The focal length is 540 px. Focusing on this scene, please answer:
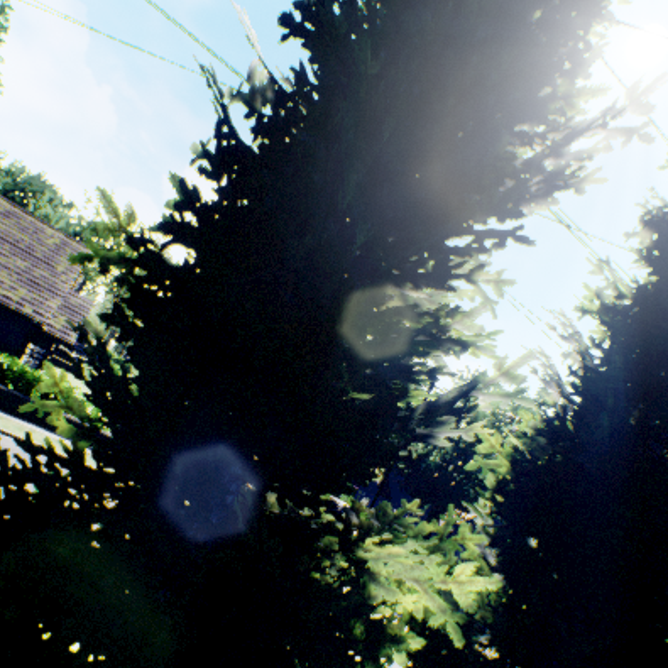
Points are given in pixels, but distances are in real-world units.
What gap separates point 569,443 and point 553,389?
96 cm

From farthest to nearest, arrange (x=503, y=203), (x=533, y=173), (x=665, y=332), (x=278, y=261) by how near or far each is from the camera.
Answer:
(x=665, y=332)
(x=533, y=173)
(x=278, y=261)
(x=503, y=203)

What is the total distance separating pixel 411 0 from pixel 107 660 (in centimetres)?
605

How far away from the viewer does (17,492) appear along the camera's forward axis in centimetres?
401

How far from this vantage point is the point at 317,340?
4.27m

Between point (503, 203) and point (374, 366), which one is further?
point (503, 203)

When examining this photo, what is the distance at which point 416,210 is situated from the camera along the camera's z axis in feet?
17.1

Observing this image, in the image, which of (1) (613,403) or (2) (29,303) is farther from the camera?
(2) (29,303)

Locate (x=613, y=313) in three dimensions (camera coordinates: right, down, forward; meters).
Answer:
(3.95, -0.23, 8.01)

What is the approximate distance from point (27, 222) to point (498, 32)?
2692 centimetres

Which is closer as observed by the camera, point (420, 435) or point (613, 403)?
point (420, 435)

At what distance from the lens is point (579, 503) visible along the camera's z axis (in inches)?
251

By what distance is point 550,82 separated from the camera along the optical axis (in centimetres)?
507

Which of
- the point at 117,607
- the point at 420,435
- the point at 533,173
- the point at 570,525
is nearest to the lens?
the point at 117,607

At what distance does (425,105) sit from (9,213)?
2648cm

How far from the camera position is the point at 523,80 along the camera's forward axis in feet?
14.9

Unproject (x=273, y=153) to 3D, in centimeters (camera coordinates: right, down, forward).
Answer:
(-54, -154, 491)

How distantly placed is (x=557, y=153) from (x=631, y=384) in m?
3.96

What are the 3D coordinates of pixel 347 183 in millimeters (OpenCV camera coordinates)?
(95, -1141, 4401)

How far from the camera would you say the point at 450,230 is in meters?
4.58

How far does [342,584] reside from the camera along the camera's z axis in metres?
3.44

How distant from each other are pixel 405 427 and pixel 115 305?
2.89 metres

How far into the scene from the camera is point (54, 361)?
48791 millimetres
